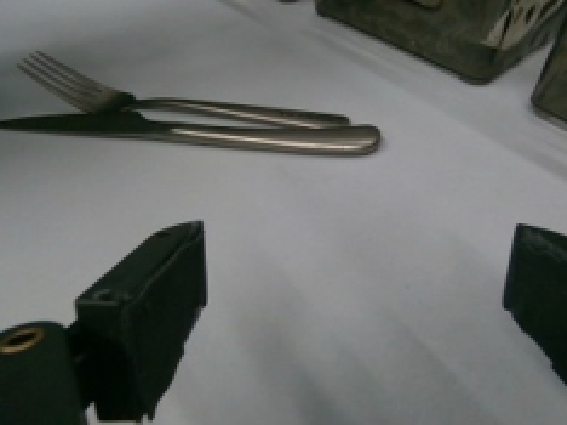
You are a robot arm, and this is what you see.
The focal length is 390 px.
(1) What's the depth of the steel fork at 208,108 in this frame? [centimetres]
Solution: 21.9 cm.
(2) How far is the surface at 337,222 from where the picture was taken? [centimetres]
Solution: 15.9 cm.
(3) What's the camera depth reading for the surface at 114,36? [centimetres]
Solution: 30.8 cm.
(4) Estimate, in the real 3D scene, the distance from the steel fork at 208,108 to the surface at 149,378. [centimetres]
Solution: 17.3 cm.
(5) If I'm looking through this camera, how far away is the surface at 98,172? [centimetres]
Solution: 20.2 cm.
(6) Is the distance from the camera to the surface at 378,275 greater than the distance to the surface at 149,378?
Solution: Yep.
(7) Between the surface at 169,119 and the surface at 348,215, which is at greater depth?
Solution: The surface at 169,119.
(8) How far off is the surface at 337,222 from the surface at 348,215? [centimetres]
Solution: 0.6 cm.
